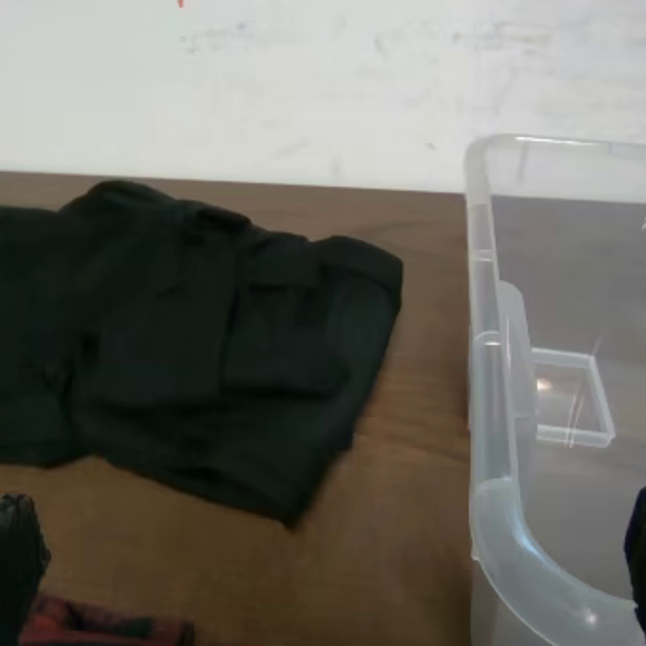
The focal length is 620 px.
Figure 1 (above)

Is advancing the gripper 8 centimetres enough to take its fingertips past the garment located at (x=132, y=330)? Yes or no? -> No.
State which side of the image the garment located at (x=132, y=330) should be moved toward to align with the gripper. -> Right.
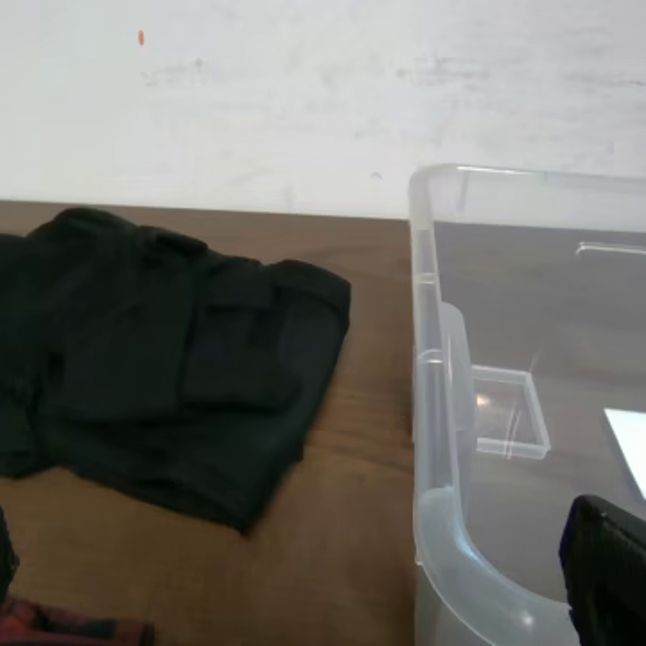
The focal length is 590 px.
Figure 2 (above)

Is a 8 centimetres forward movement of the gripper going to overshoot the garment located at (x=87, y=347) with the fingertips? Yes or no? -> No.
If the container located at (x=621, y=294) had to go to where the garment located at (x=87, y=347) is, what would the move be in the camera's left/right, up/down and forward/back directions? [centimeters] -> 30.2 centimetres left, 2.9 centimetres down, 2.8 centimetres back.
